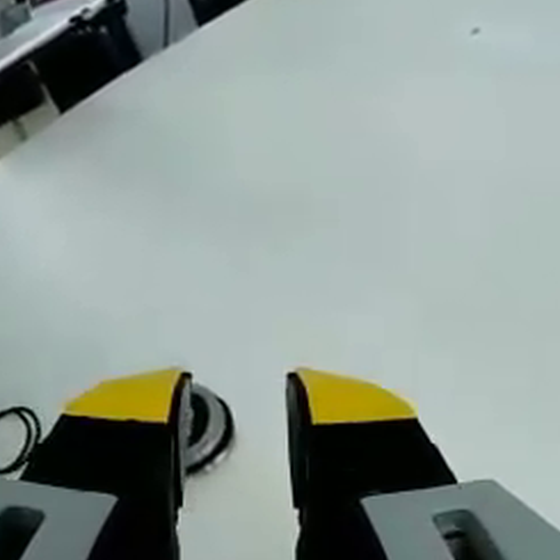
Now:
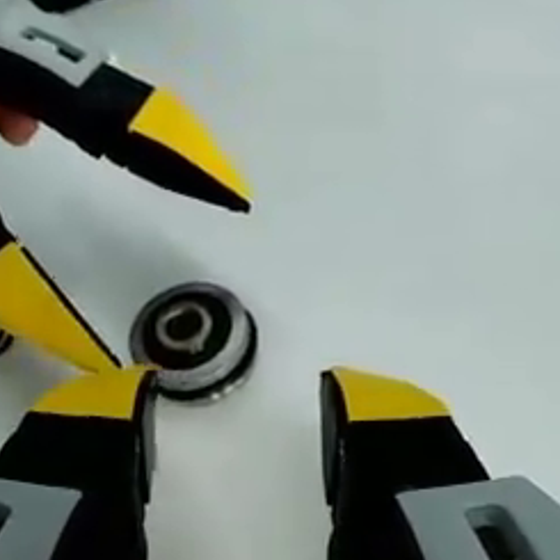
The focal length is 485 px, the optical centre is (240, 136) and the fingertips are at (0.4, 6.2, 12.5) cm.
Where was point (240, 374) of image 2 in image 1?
[224, 448]
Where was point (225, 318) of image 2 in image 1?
[204, 408]
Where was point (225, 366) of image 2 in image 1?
[210, 443]
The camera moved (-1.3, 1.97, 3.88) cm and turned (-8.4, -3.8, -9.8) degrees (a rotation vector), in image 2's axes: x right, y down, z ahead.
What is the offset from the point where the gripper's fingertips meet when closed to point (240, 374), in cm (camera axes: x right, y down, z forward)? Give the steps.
In image 1: (224, 448)
Lens distortion: too large to triangulate
Depth ≈ 14.4 cm
Right of the camera ≈ 0.0 cm
Down from the camera ≈ 7.7 cm
From the fingertips = (right, down, depth) − fingertips = (0.0, 7.7, 14.4) − (0.4, 6.2, 12.5) = (-0.4, 1.5, 1.9) cm
Between the fingers? no
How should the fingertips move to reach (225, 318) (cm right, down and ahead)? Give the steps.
In image 1: (204, 408)
Lens distortion: too large to triangulate
Depth ≈ 15.1 cm
Right of the camera ≈ -0.5 cm
Down from the camera ≈ 6.0 cm
From the fingertips = (right, down, depth) − fingertips = (-0.5, 6.0, 15.1) − (0.4, 6.2, 12.5) = (-0.9, -0.2, 2.6) cm
Between the fingers? no
